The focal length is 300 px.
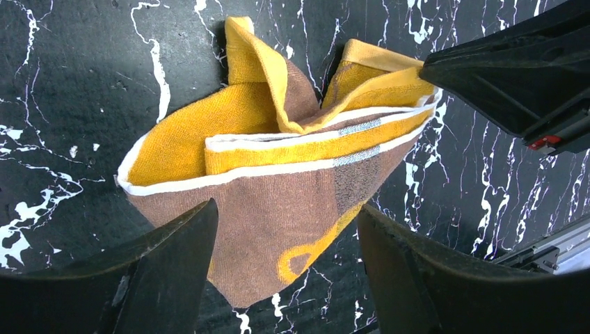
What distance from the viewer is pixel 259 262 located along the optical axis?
234 millimetres

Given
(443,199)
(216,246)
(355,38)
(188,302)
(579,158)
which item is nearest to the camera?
(188,302)

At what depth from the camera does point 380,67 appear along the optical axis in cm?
23.6

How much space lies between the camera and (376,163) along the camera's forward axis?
24.8 cm

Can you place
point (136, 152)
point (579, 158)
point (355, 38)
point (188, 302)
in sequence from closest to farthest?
point (188, 302) < point (136, 152) < point (355, 38) < point (579, 158)

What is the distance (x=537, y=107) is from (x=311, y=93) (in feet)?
0.46

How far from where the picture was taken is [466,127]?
33.4 cm

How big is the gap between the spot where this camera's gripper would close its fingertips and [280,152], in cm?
6.8

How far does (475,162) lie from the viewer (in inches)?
14.19

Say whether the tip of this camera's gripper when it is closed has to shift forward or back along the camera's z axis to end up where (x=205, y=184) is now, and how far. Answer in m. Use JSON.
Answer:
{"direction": "forward", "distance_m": 0.045}

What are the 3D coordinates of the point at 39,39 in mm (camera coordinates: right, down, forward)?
(-132, -69, 156)

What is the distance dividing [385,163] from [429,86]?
0.233 ft

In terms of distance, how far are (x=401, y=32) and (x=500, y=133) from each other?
0.21 metres

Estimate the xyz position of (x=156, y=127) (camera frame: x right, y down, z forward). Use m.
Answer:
(-0.083, -0.026, 0.186)

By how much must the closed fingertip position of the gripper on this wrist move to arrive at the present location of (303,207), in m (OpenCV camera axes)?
(0.013, 0.009, 0.080)

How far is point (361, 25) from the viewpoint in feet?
0.79

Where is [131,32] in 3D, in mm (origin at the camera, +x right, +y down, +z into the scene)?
(-92, -80, 173)

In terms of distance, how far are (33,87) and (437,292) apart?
0.21m

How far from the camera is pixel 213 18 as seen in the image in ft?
0.62

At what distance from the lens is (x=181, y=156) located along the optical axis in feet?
0.65

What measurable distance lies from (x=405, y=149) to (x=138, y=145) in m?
0.21

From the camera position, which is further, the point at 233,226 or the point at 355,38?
the point at 355,38

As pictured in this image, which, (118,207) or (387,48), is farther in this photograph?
(387,48)

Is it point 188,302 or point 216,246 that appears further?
point 216,246

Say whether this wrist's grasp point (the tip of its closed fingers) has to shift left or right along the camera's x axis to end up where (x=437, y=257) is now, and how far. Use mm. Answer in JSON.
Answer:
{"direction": "right", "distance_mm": 41}

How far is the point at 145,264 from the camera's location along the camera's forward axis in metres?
0.08

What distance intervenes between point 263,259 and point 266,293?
0.105 ft
